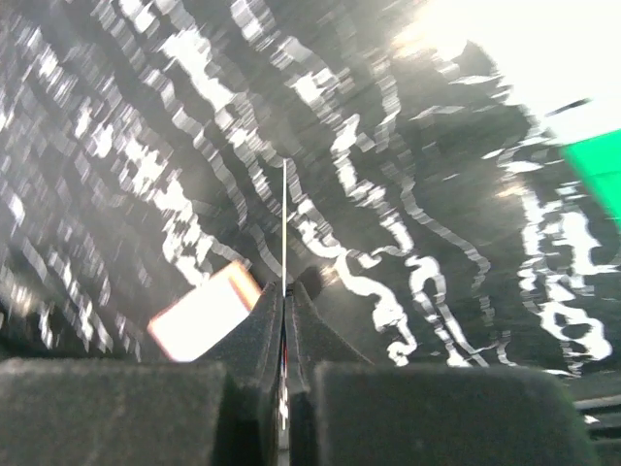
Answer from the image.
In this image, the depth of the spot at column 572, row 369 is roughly 263 millimeters.
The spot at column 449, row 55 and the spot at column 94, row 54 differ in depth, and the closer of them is the spot at column 449, row 55.
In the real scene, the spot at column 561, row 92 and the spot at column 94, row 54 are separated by 330 millimeters, point to point.
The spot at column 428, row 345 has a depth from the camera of 301 millimeters.
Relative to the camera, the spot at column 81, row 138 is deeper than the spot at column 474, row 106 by 143 millimeters.
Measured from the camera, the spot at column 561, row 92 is 181 millimeters away.
